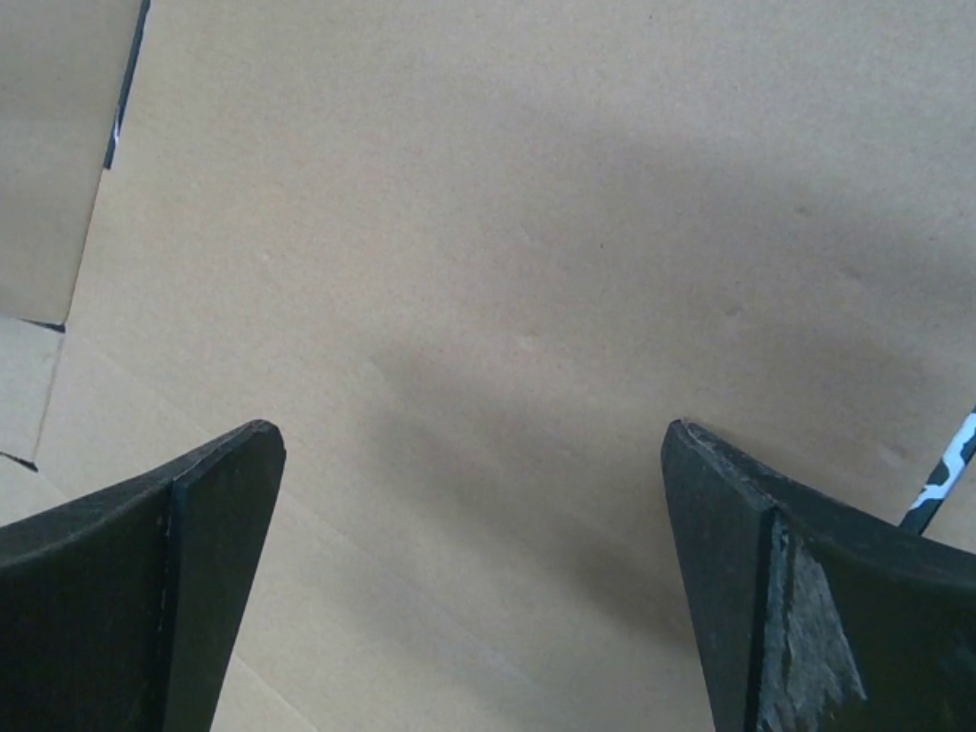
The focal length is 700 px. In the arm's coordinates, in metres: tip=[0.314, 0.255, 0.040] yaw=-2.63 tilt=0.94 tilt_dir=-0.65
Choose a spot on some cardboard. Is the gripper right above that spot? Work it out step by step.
Cardboard: pixel (528, 210)
Going straight down, the gripper lands at: (516, 423)
Gap right in the picture ≈ 0.004 m
Gap up in the picture ≈ 0.052 m
Picture right, in the arm's axes = (cos(yaw), sin(yaw)) = (cos(-2.63), sin(-2.63)) = (-0.872, -0.490)
Picture up, in the arm's axes = (-sin(yaw), cos(yaw)) = (0.490, -0.872)
Move = gap right × picture right + gap up × picture up = 0.004 × (-0.872, -0.490) + 0.052 × (0.490, -0.872) = (0.022, -0.047) m
Goal = tip + move = (0.314, 0.255) + (0.022, -0.047) = (0.336, 0.208) m
Distance to move = √(0.022² + (-0.047)²) = 0.052 m
Lined up (within 0.02 m)? 0.052 ≥ 0.02, so no
